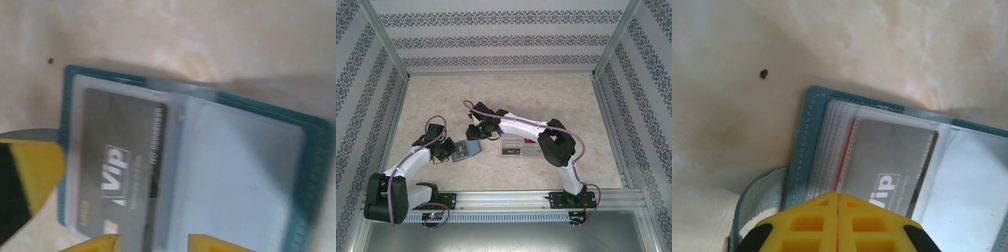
The lateral shift required before the jaws line up with the grey card at (x=118, y=162) is 0.019 m to the left.
The along-axis distance from the fingertips to the grey card at (x=118, y=162) works out to 0.083 m.
